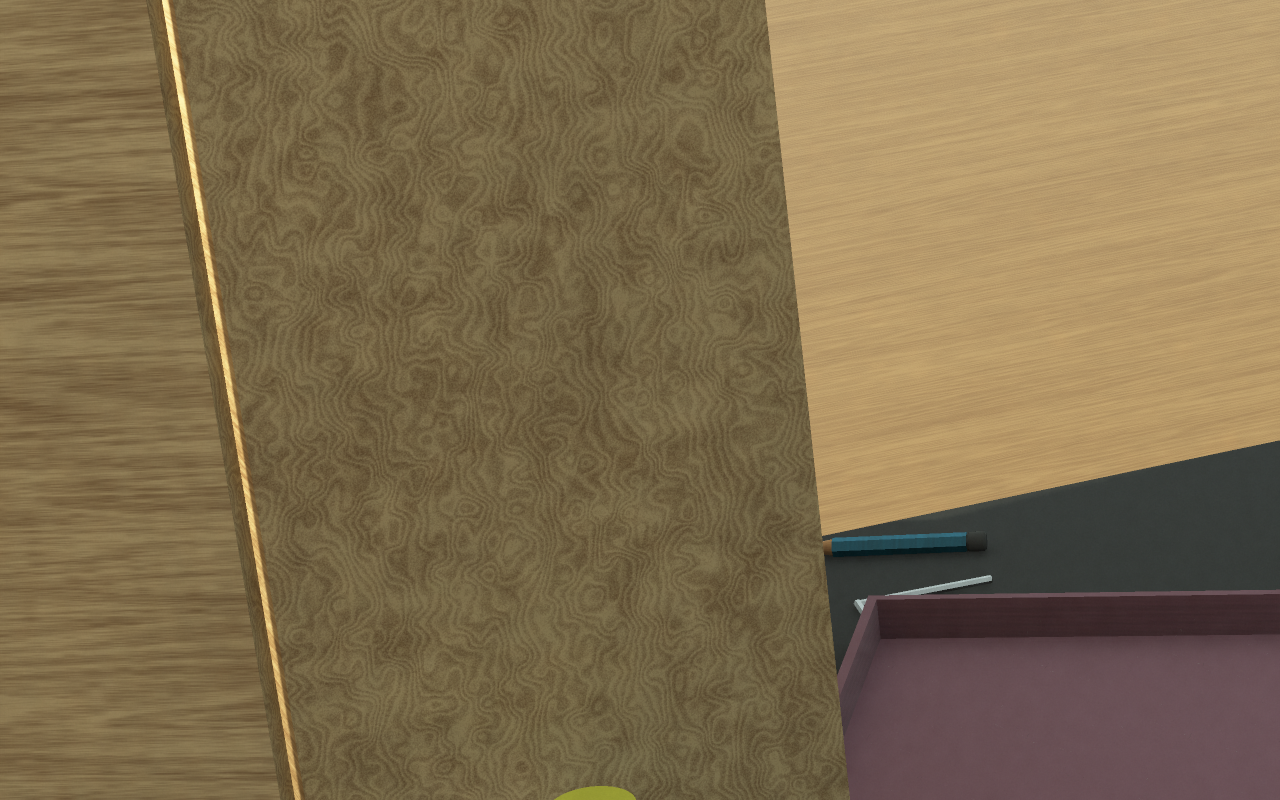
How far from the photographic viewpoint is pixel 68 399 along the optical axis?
1.166 m

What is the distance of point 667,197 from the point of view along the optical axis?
119.6 centimetres

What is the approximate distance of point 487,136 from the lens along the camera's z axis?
1167mm

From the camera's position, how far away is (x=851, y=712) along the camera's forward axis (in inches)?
60.58

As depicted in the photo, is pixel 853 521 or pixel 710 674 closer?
pixel 710 674

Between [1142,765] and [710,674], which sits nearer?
[710,674]

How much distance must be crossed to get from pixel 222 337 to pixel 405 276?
6.1 cm

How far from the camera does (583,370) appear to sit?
1203 millimetres

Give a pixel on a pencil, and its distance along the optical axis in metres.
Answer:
(906, 544), 1.694 metres

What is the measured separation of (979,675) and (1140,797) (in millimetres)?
137

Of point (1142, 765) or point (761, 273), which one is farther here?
point (1142, 765)

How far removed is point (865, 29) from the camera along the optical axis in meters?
5.349

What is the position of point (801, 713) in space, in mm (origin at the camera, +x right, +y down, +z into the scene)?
(56, 109, 1272)

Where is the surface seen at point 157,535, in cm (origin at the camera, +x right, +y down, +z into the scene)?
(-15.5, 4.4, 117.8)

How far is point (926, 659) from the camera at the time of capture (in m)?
1.583

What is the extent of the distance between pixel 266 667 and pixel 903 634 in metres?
0.471

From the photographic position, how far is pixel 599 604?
123.1 cm
